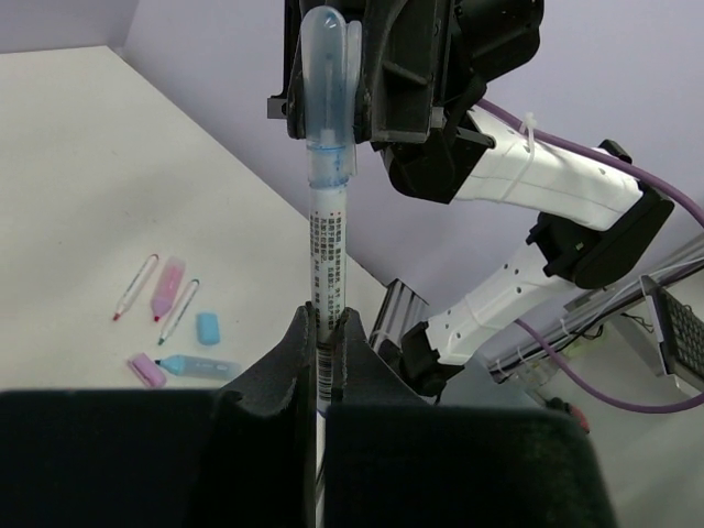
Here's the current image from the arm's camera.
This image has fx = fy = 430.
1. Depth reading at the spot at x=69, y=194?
545 mm.
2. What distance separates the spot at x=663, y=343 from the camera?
630 mm.
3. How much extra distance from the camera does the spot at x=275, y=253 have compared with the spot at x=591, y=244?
307 mm.
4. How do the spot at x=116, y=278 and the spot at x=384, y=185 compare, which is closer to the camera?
The spot at x=116, y=278.
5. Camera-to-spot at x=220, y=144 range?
820 mm.
